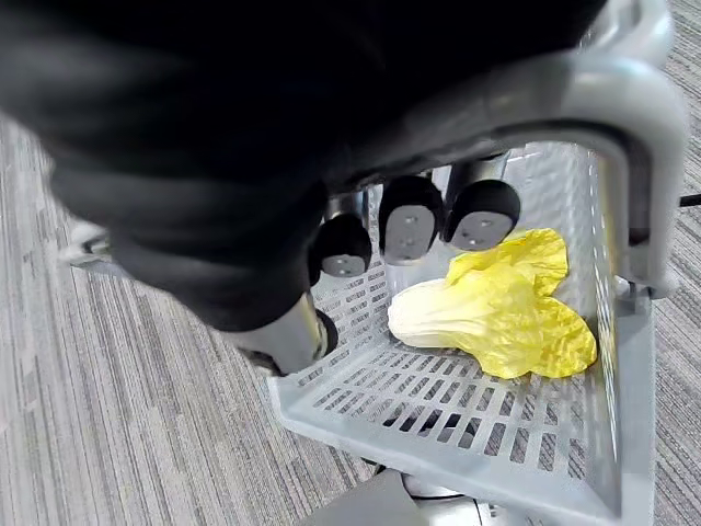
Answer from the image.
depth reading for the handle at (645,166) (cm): 5.9
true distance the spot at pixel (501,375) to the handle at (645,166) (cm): 26.9
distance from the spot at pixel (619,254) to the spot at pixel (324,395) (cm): 27.5
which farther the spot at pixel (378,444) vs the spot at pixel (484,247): spot at pixel (378,444)
